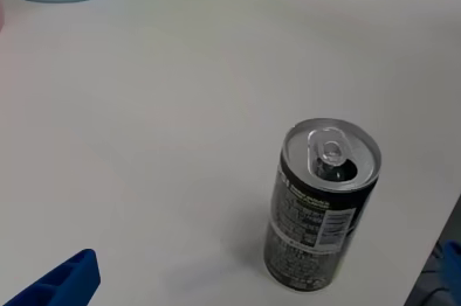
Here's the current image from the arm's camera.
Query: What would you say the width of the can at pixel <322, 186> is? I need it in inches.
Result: To grasp the can at pixel <322, 186>, the gripper must open about 1.9 in.
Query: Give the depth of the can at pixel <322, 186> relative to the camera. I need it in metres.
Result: The can at pixel <322, 186> lies at roughly 0.225 m from the camera.
